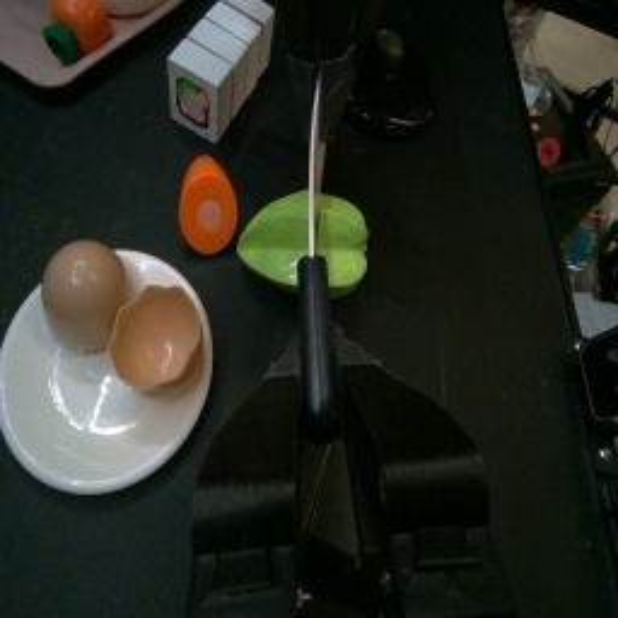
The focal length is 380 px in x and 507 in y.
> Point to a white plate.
x=49, y=387
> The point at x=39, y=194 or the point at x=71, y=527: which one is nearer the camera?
The point at x=71, y=527
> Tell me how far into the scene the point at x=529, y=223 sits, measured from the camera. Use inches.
About 13.7 in
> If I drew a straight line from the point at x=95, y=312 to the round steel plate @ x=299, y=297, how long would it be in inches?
I don't see a round steel plate.
